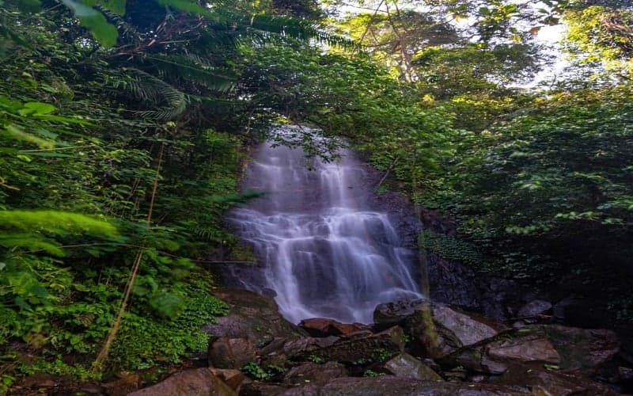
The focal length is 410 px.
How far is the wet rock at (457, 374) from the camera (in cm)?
593.0
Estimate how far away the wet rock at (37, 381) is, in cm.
397.1
